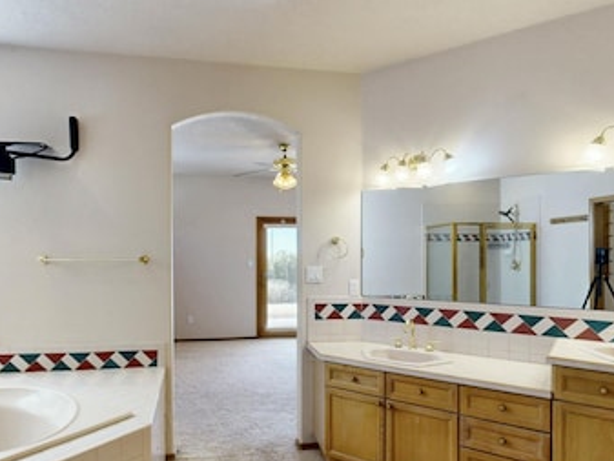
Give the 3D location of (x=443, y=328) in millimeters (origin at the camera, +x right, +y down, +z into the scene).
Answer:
(819, 606, 2900)

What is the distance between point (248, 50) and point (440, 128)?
129 cm

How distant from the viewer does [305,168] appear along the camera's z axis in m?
3.21

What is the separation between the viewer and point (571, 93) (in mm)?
2677

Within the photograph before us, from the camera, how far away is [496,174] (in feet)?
9.39

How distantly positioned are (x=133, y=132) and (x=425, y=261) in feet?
6.60

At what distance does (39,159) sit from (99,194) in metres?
0.40

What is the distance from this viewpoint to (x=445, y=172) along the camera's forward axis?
3025mm

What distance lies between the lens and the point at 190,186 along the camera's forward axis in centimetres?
706

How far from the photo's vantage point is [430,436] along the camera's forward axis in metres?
2.41

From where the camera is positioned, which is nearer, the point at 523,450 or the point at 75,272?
the point at 523,450

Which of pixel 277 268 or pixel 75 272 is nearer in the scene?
pixel 75 272

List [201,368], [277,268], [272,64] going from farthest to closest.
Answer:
[277,268], [201,368], [272,64]

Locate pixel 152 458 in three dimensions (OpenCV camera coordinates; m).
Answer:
(-0.69, 1.01, 1.98)

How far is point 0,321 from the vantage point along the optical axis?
8.63 ft

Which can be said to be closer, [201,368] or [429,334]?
[429,334]

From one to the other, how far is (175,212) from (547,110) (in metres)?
5.44

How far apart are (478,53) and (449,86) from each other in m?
0.23

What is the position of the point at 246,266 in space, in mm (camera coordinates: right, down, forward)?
(-961, 575, 7193)

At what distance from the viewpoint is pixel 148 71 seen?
2.95 metres

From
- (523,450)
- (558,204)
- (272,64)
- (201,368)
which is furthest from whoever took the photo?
(201,368)

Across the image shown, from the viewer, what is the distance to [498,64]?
2.88 metres

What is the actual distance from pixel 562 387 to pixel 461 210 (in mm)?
1173
